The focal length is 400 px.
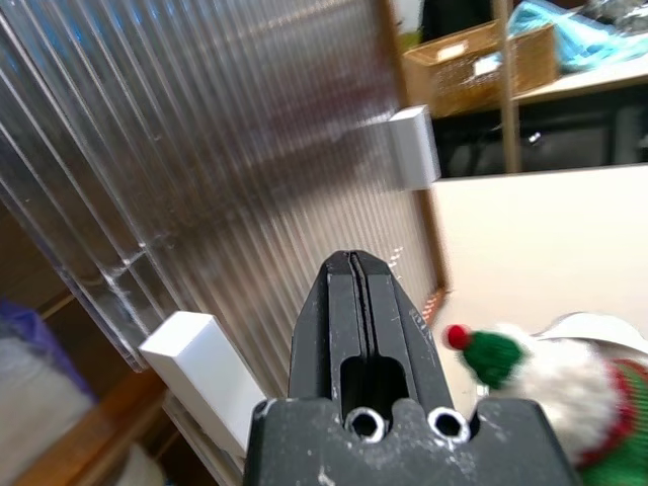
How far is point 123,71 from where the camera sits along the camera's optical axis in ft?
0.45

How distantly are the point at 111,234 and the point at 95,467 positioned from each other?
0.07 m

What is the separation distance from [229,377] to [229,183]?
0.09 meters

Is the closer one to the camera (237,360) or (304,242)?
(237,360)

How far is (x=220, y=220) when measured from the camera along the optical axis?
0.17m

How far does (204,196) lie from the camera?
0.17 m

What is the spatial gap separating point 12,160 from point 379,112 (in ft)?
0.77

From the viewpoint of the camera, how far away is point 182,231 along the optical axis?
0.512 feet

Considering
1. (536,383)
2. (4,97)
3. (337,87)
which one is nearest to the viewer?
(4,97)

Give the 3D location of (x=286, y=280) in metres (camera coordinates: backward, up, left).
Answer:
(-0.206, -0.018, 0.020)

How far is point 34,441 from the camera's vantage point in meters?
0.12

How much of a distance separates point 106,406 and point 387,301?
0.11 metres

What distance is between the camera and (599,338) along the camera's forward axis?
18.4 centimetres

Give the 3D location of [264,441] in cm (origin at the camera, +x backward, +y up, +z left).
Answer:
(-5.2, -2.6, 0.8)

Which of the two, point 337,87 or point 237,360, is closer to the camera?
point 237,360

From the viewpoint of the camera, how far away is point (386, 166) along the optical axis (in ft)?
0.98

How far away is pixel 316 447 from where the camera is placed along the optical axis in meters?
0.05

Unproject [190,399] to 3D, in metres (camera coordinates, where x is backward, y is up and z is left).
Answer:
(-0.132, -0.051, 0.044)

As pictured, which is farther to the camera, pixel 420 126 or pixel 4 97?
pixel 420 126

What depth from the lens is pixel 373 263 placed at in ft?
0.31

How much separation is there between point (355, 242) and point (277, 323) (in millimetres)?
86

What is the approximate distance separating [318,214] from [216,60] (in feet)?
0.31

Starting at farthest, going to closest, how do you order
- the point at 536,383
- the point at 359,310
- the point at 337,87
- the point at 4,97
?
the point at 337,87, the point at 536,383, the point at 4,97, the point at 359,310
